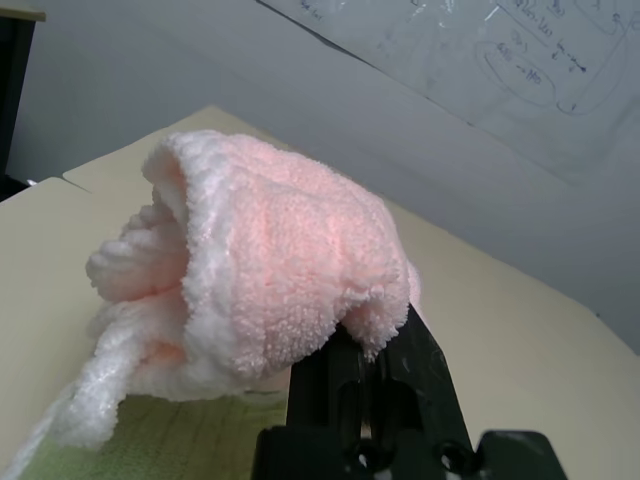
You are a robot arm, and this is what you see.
hey which is further back, the surface at x=475, y=85 or the surface at x=353, y=407
the surface at x=475, y=85
What's the range from the camera to the surface at x=425, y=190?
51.1 inches
What's the depth of the surface at x=31, y=352 in this frame?
8.7 inches
The surface at x=556, y=163 from the surface at x=576, y=99, distance?
7.8 inches
What distance is there between the surface at x=425, y=190 and the surface at x=31, y=352?
47.9 inches
how about the surface at x=576, y=99, is it farther than 26 inches from the camera
Yes or no?
yes
